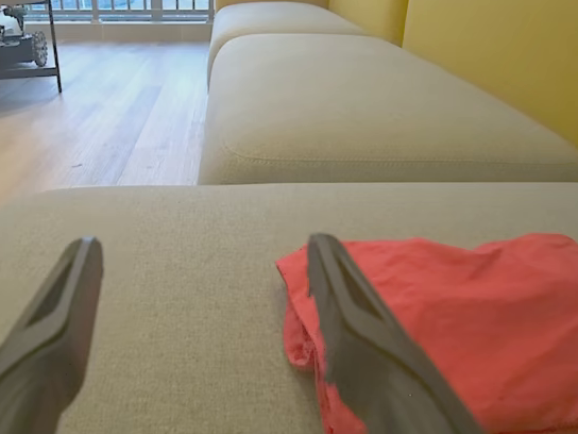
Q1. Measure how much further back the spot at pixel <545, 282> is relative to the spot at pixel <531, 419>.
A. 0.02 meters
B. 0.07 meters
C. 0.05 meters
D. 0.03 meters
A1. C

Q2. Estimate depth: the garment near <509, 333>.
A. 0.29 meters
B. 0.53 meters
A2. A

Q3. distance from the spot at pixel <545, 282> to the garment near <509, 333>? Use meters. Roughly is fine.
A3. 0.04 meters

